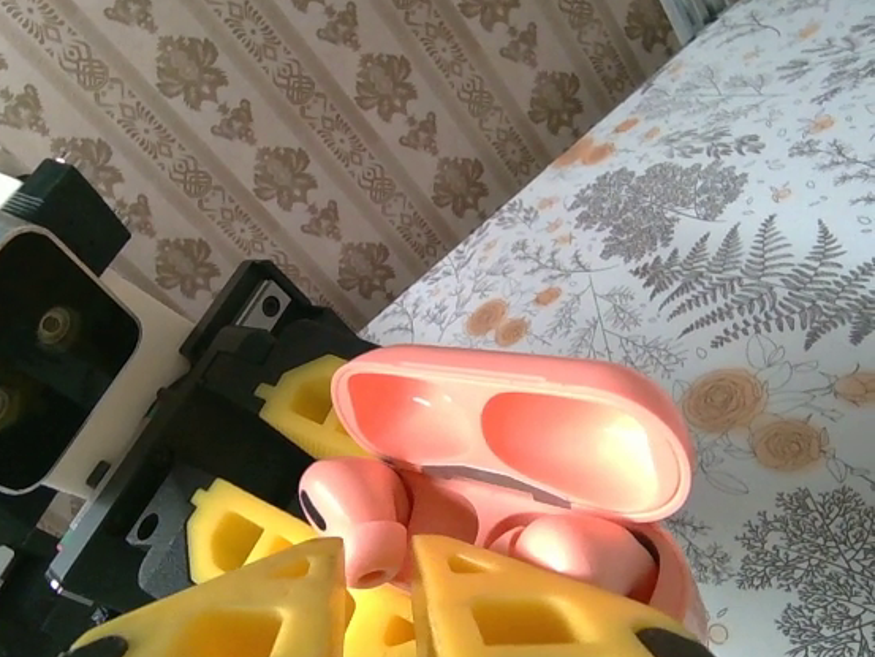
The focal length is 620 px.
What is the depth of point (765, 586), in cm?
24.0
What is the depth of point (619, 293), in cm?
41.9
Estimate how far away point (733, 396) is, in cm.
30.8
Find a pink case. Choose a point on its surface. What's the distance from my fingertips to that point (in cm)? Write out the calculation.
Where the fingertips would meet: pixel (381, 564), depth ≈ 9.3 cm
Pink case: pixel (535, 436), depth ≈ 8.9 cm
Forward = object depth - fingertip depth = 8.9 - 9.3 = -0.4 cm
Right of the fingertips ≈ 2.2 cm
Down from the fingertips ≈ -2.0 cm
Distance = sqrt(forward^2 + right^2 + down^2) = sqrt((-0.4)^2 + 2.2^2 + (-2.0)^2) = 3.0 cm
